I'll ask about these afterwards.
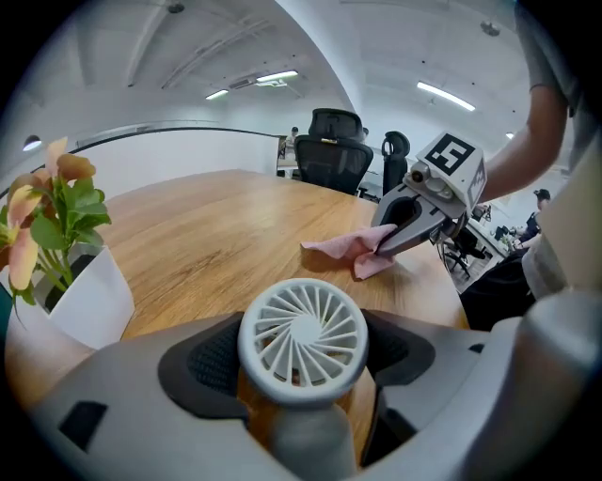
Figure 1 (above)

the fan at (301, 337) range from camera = 7.5 centimeters
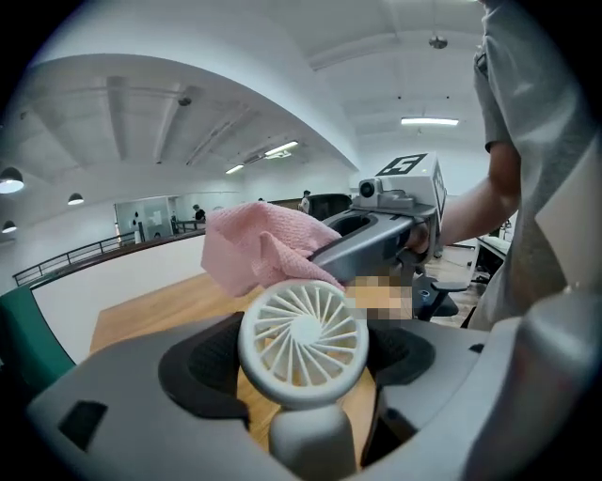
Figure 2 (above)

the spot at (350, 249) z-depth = 9.6 centimeters
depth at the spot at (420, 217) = 10.2 centimeters
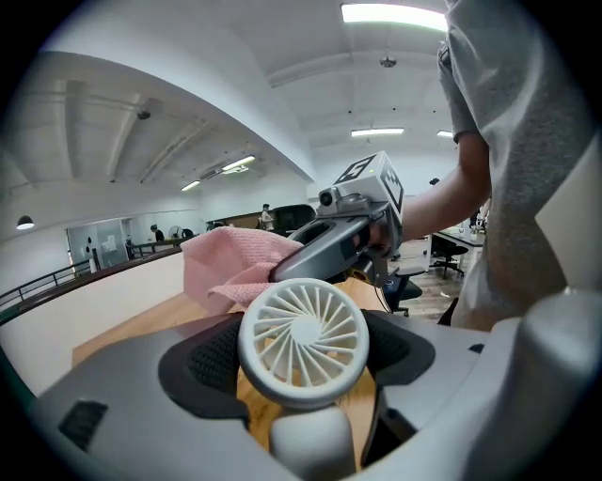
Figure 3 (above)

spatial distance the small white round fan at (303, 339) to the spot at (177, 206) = 711.6 centimeters
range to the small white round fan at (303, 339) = 7.0 centimeters
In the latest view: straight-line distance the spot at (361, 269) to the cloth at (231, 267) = 13.4 centimeters
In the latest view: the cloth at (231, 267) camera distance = 10.5 centimeters
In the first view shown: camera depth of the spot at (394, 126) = 269.1 centimeters
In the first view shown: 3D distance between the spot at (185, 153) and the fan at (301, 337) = 84.9 centimeters
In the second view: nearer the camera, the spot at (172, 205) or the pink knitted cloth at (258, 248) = The pink knitted cloth at (258, 248)
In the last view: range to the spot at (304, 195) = 453.8 centimeters
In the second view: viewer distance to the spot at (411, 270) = 14.7 centimeters
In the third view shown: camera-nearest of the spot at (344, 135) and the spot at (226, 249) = The spot at (226, 249)
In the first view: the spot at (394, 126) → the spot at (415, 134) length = 59.2 centimeters
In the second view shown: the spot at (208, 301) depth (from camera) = 49.2 centimeters
